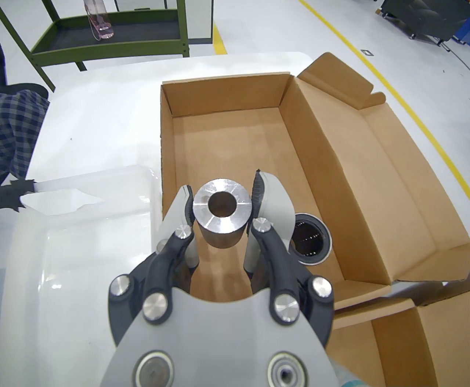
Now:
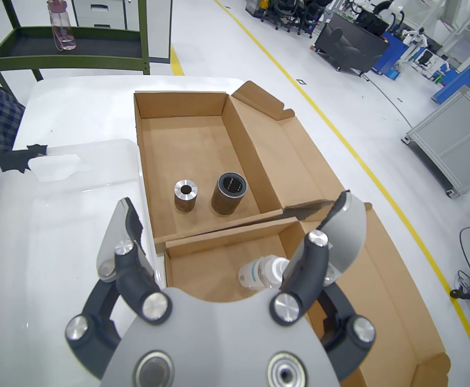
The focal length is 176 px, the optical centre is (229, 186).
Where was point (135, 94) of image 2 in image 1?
[163, 85]
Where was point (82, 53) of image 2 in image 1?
[119, 40]
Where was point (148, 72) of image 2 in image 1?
[188, 55]
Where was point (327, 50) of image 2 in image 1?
[397, 13]
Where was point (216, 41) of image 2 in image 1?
[263, 13]
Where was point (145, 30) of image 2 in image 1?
[182, 6]
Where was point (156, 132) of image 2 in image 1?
[191, 136]
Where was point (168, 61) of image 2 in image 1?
[210, 41]
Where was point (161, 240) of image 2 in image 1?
hidden
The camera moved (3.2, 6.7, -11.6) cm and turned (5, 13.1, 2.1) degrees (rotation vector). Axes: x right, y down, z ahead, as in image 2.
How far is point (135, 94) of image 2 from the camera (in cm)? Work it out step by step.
In image 1: (163, 85)
Lens distortion: small
Corrected for the turn = (163, 85) rotated by (-5, -13.1, -2.1) degrees = (113, 97)
Shift in x = 113 - 135 = -22 px
Pixels from centre = 113 - 229 = -116 px
Depth = (focal length × move right - pixels from centre × move ahead) / shift = (176 × 3.2 - (-116) × (-11.6)) / (-22) = (563.2 - 1345.6) / (-22) = -782.4 / (-22) = 35.6 cm
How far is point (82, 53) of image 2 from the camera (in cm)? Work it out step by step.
In image 1: (119, 40)
Lens distortion: too large to triangulate
Estimated depth ≈ 79.0 cm
